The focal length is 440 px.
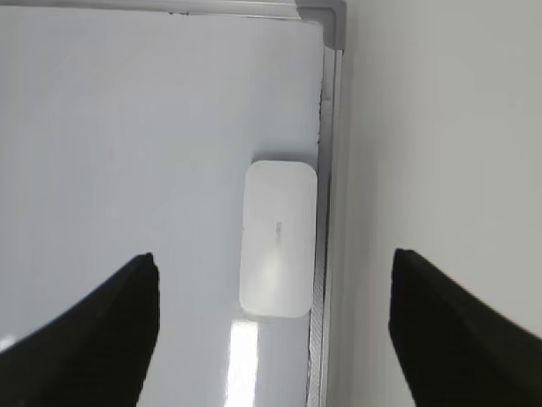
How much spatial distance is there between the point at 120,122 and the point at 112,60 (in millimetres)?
59

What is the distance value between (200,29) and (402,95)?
192 mm

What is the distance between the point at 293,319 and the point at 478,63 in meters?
0.278

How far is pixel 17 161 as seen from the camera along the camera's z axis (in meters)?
0.395

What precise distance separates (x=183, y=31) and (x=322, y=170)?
0.180m

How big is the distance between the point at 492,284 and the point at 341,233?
0.435 ft

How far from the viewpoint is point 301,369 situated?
14.45 inches

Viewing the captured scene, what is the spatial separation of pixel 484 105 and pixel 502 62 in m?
0.044

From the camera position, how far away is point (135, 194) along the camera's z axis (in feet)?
1.274

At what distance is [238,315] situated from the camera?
1.233ft

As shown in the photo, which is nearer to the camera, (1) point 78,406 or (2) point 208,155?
(1) point 78,406

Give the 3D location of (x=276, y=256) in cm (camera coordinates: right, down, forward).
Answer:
(0.5, 4.5, 37.7)

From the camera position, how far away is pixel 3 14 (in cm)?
40.7

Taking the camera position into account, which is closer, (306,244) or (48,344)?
(48,344)

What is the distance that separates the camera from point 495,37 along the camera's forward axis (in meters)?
0.391

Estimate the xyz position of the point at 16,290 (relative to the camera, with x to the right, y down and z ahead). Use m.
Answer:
(-0.219, 0.074, 0.386)

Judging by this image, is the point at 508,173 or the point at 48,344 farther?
the point at 508,173

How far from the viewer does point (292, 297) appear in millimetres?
374

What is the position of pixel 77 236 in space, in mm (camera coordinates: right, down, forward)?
(-168, 29, 387)

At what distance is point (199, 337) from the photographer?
0.376 metres

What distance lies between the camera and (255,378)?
0.369m
